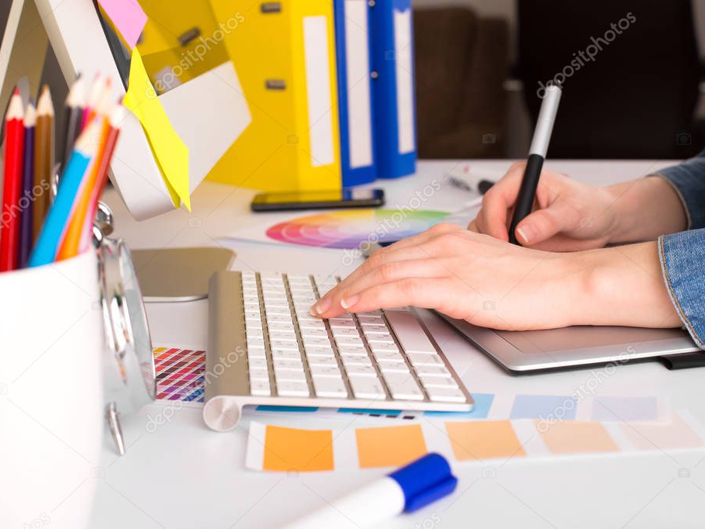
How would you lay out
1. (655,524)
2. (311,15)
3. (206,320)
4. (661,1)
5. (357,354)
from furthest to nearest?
(661,1)
(311,15)
(206,320)
(357,354)
(655,524)

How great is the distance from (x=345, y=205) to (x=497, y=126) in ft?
5.78

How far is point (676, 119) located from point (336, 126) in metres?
1.79

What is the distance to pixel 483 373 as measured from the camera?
587 millimetres

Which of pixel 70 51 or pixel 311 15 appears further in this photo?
pixel 311 15

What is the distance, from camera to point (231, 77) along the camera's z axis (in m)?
0.97

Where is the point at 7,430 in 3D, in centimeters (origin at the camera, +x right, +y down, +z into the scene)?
(-15, 7, 34)

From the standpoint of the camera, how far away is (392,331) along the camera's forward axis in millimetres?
642

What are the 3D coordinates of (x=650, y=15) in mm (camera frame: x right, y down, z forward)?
(982, -819, 2553)

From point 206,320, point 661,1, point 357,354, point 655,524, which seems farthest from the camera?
point 661,1

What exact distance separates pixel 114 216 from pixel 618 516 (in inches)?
35.8

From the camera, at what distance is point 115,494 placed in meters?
0.44

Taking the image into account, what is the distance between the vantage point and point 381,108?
1.32 metres

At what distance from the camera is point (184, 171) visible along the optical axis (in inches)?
27.9

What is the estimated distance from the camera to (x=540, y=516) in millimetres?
409

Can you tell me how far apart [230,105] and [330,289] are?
0.35 m

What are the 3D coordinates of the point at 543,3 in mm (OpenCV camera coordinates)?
(644, -881, 2612)

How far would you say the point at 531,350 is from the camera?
1.95 feet

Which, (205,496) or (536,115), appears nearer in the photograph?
(205,496)

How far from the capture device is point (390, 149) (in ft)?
4.39

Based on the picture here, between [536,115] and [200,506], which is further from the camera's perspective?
[536,115]

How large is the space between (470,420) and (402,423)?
0.05m

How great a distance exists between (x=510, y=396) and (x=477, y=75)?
236 cm
